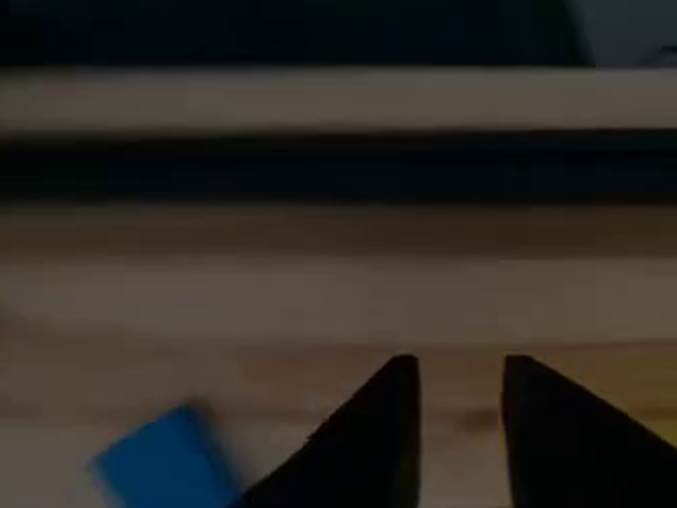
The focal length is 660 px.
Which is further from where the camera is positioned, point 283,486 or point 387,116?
point 387,116

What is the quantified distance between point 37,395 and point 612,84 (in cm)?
19.2

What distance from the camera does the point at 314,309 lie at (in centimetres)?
19.8

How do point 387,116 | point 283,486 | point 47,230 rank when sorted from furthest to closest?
point 47,230 > point 387,116 > point 283,486

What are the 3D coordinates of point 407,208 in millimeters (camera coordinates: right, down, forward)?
(21, -13, 194)

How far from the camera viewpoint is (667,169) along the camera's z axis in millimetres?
173

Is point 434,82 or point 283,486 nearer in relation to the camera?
point 283,486

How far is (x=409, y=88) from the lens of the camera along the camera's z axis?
18.3cm

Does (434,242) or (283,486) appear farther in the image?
(434,242)

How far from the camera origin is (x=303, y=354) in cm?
19.8

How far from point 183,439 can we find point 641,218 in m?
0.147

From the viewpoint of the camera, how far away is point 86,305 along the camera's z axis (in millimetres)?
205

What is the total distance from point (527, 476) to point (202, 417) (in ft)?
0.432

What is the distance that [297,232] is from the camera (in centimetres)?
19.8

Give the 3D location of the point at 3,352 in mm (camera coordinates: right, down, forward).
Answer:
(-100, 30, 208)

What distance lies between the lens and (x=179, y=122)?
188 mm

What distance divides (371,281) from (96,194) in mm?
84

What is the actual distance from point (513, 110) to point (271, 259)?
8.2 cm

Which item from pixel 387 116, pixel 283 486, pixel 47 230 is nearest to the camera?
pixel 283 486

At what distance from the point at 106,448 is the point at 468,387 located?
4.34 inches

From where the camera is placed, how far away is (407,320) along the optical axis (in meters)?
0.195

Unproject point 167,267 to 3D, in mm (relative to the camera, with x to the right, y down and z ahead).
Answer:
(-50, 4, 203)

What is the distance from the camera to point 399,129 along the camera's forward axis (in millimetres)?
180
